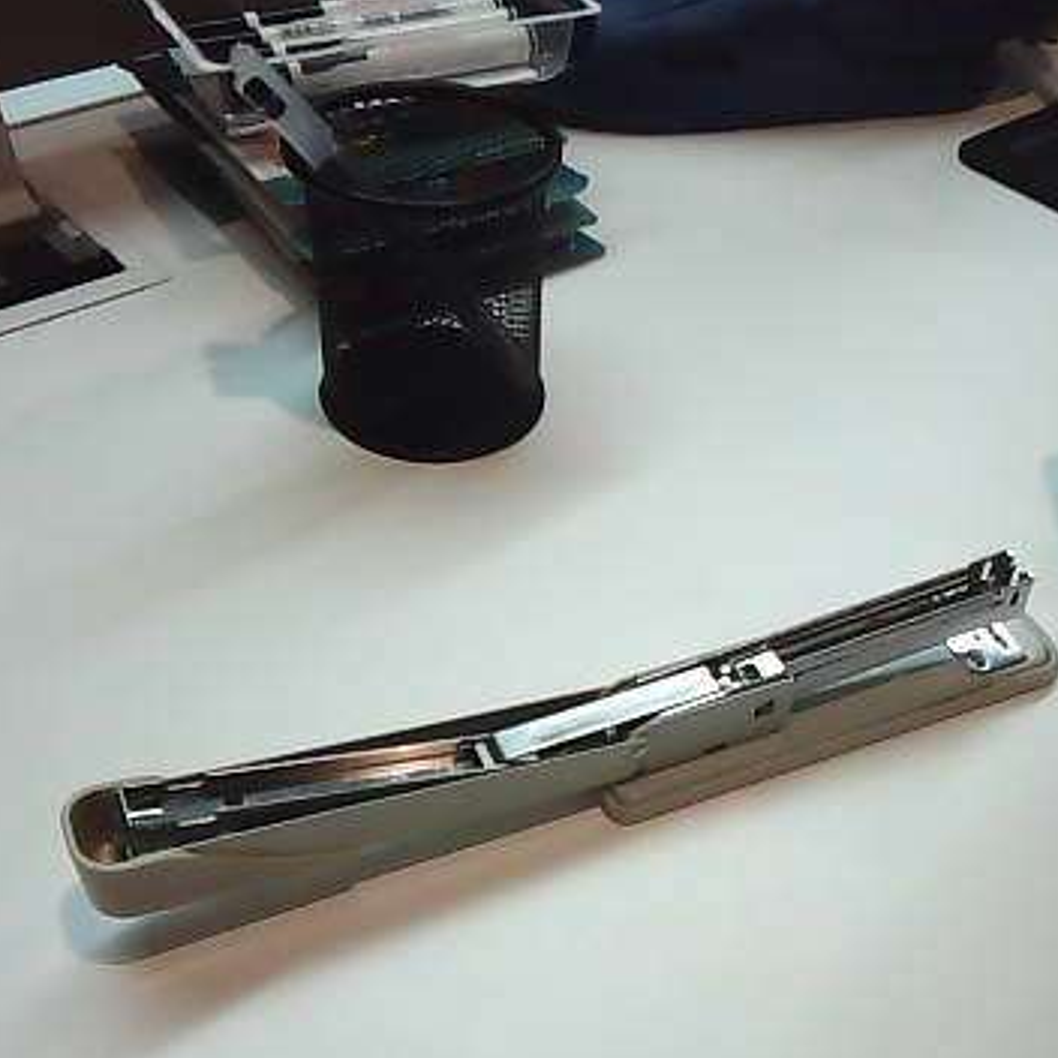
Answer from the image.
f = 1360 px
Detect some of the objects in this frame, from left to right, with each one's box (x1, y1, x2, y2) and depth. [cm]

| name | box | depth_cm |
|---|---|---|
| beige long stapler | [63, 553, 1058, 917] | 37.8 |
| black mesh pen cup | [307, 84, 562, 463] | 44.3 |

